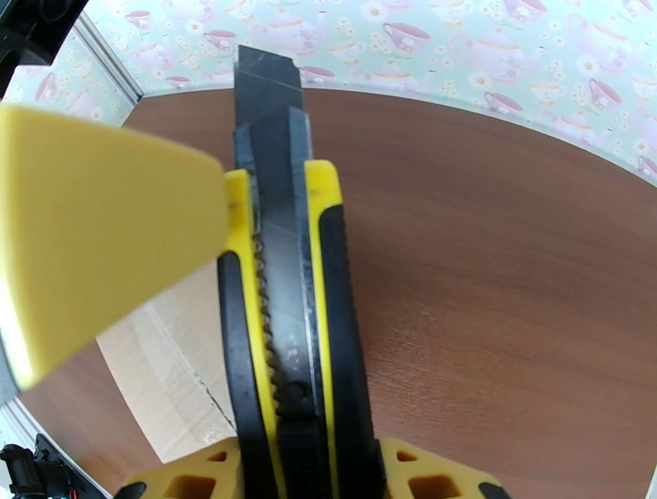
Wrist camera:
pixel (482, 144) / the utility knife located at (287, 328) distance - 18.1 in.
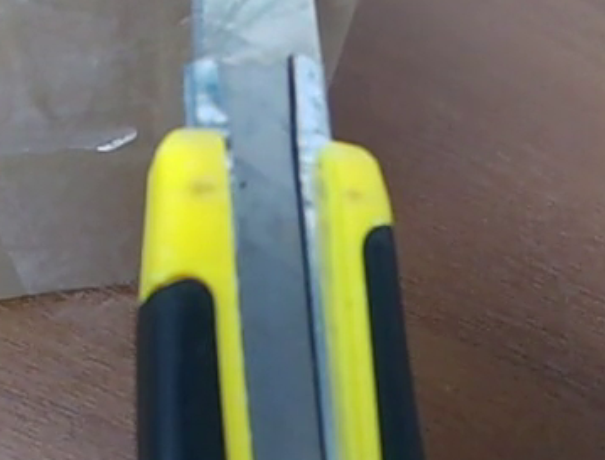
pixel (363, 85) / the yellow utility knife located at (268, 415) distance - 9.0 in.
